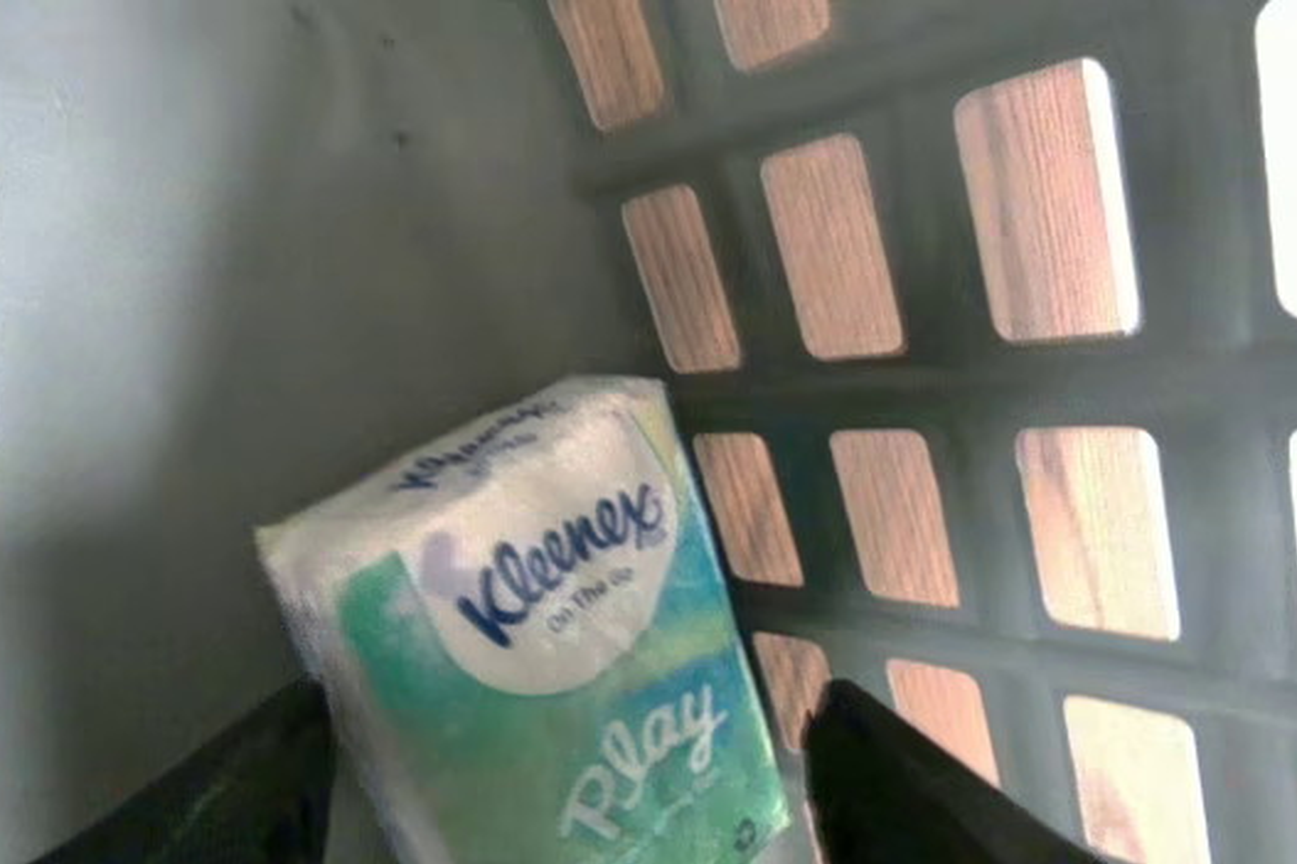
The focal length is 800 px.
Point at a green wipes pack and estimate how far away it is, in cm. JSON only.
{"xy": [498, 579], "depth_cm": 8.8}
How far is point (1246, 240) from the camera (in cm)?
6.5
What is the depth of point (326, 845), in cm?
9.7
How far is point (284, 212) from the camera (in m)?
0.097
